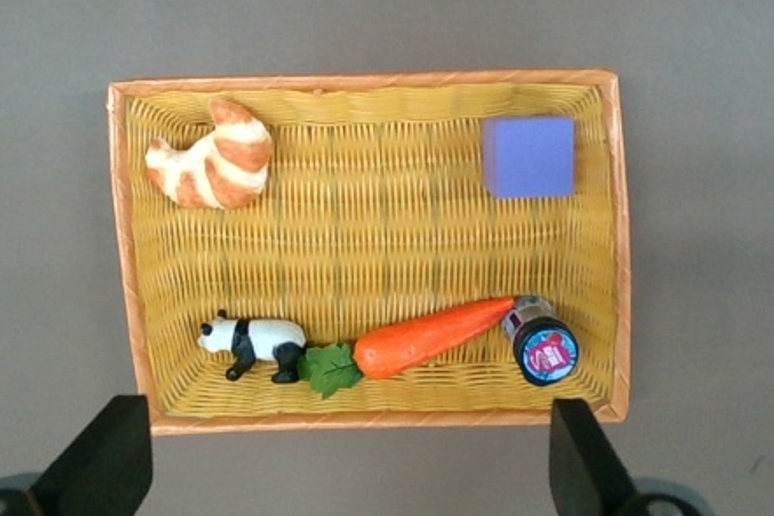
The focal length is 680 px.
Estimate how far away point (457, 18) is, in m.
0.580
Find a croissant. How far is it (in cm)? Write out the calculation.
Location: (212, 154)
Edges: (167, 195), (267, 128)
Size in the image = sqrt((267 - 167)^2 + (195 - 128)^2) = 120 px
Actual size: about 9.8 cm
Distance = focal length * actual size / size in the image = 680 * 9.8 / 120 = 55.5 cm
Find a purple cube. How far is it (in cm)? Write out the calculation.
Location: (529, 154)
Edges: (484, 157), (575, 157)
Size in the image = 575 - 484 = 91 px
Actual size: about 7.0 cm
Distance = focal length * actual size / size in the image = 680 * 7.0 / 91 = 52.3 cm
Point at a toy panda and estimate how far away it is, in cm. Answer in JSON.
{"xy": [247, 340], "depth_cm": 56.8}
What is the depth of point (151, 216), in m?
0.556
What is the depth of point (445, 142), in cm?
58.4
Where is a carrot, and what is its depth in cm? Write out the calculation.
Location: (433, 336)
Edges: (356, 362), (511, 310)
Size in the image = sqrt((511 - 356)^2 + (362 - 310)^2) = 163 px
Actual size: about 13.8 cm
Distance = focal length * actual size / size in the image = 680 * 13.8 / 163 = 57.6 cm
